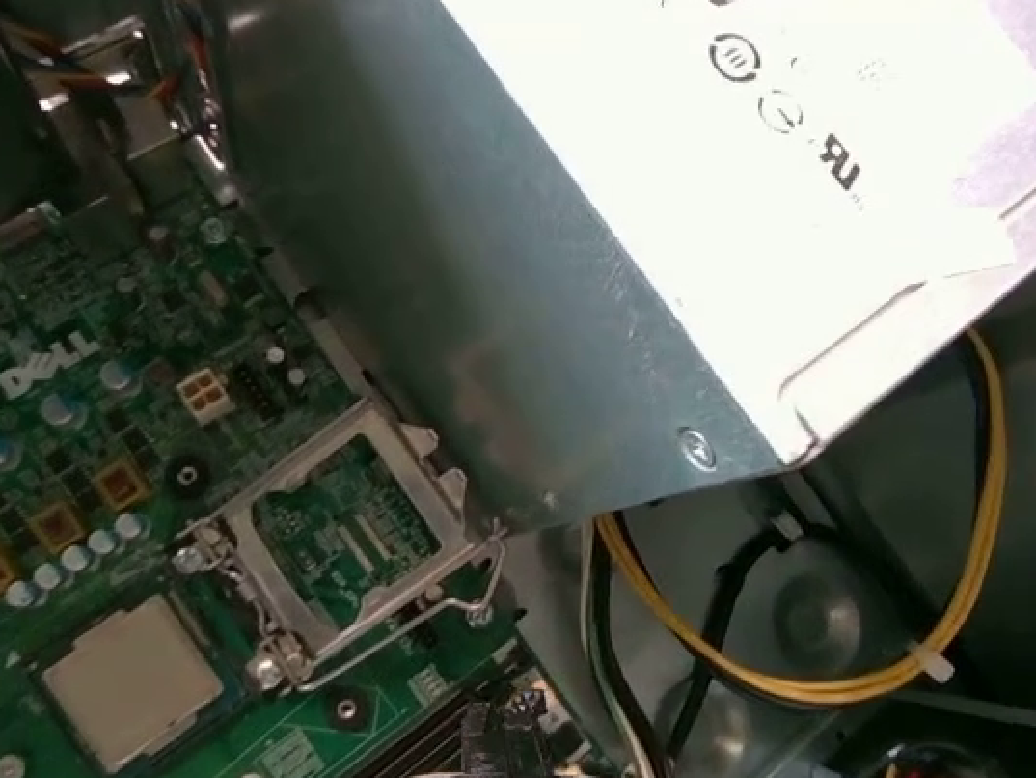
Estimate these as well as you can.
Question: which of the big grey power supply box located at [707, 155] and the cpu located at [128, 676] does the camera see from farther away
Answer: The cpu.

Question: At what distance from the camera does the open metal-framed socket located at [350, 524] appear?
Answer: 21.1 cm.

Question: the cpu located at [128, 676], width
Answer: 3.5 cm.

